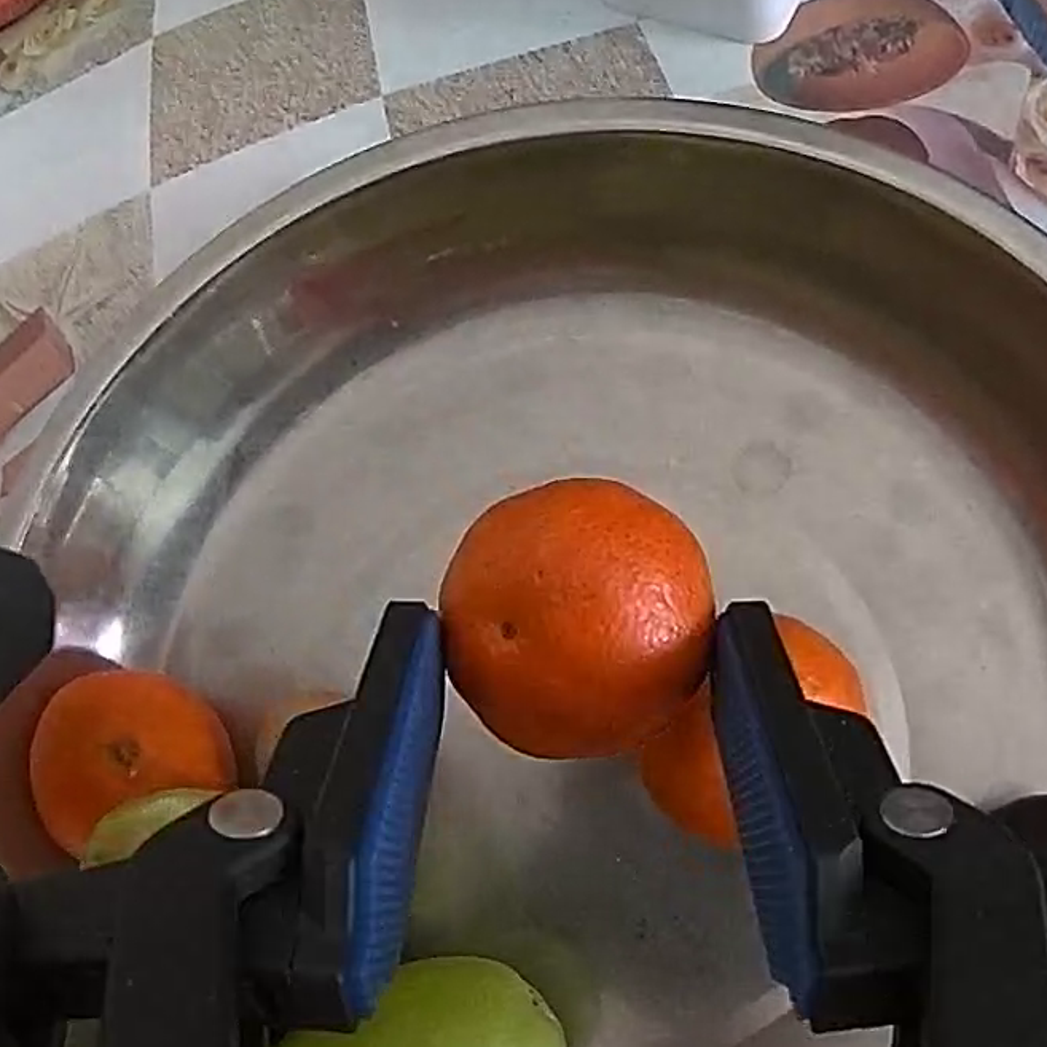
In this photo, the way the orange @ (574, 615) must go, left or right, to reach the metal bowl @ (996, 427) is right.
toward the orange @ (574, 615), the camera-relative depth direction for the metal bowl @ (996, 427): closer
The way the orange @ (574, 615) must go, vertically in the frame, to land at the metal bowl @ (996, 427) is up.
